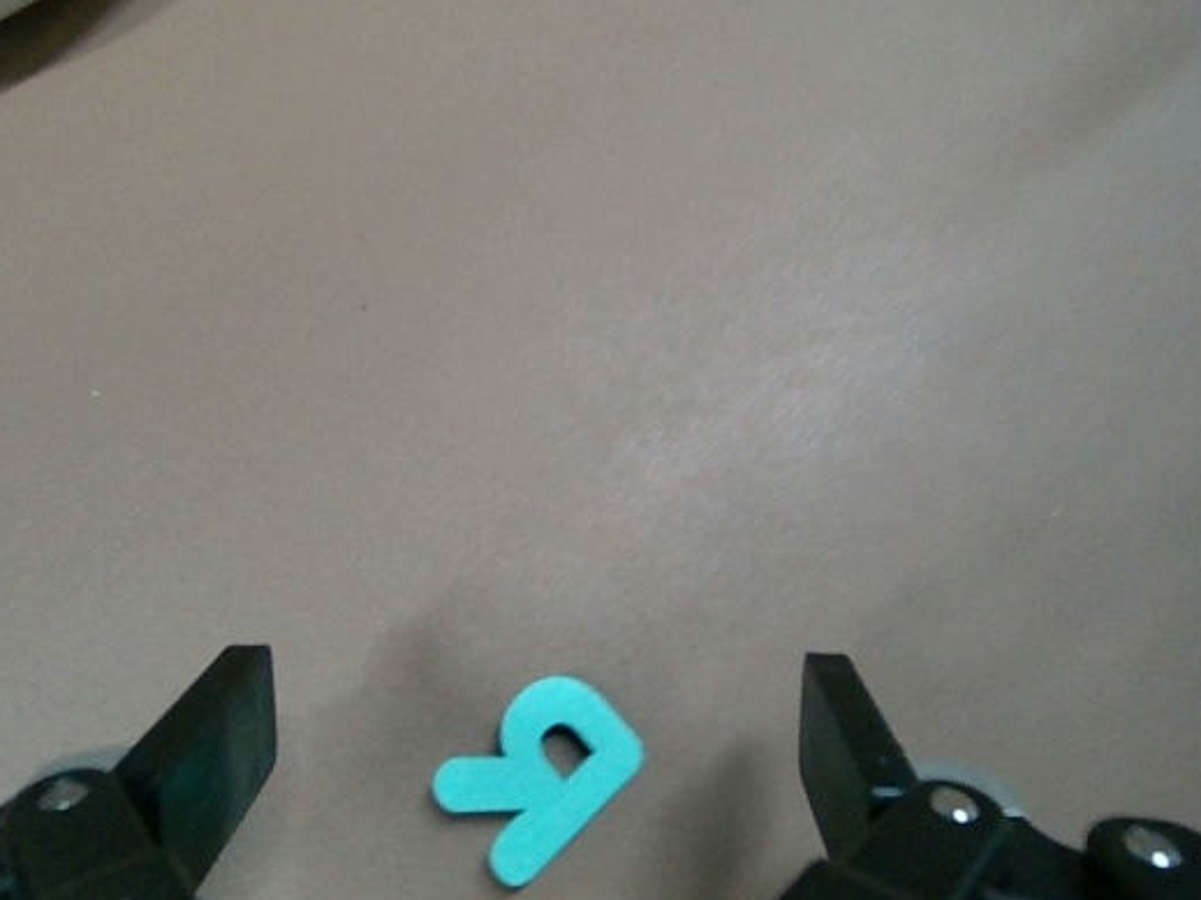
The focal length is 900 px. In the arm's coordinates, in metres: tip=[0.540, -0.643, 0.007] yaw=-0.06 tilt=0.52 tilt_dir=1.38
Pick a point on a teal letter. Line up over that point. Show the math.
Teal letter: pixel (542, 778)
Where the gripper would land: (538, 698)
Error right in the image ≈ 0.001 m
Error up in the image ≈ -0.014 m
Image right, in the arm's axes = (cos(yaw), sin(yaw)) = (cos(-0.06), sin(-0.06)) = (0.998, -0.060)
Image up, in the arm's axes = (-sin(yaw), cos(yaw)) = (0.060, 0.998)
Move = error right * image right + error up * image up = 0.001 * (0.998, -0.060) + (-0.014) * (0.060, 0.998) = (0.000, -0.014) m
New position = tip + move = (0.540, -0.643) + (0.000, -0.014) = (0.540, -0.657) m
Distance to move = sqrt(0.000^2 + (-0.014)^2) = 0.014 m
Lined up before the move (within 0.02 m)? 0.014 < 0.02, so yes
